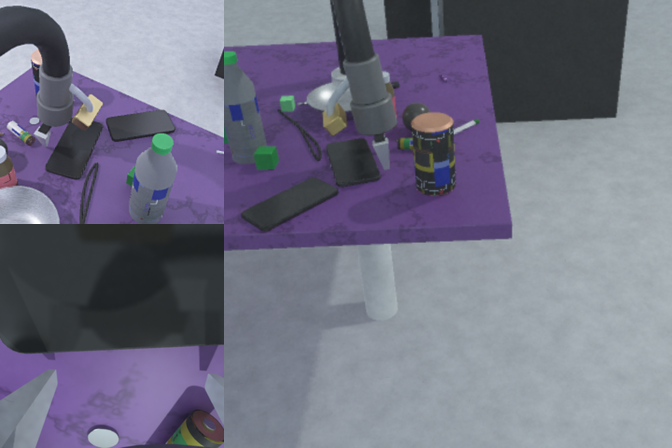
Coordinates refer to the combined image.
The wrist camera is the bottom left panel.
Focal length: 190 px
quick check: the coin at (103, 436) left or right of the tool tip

left

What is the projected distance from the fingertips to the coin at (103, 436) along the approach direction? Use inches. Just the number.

0.5

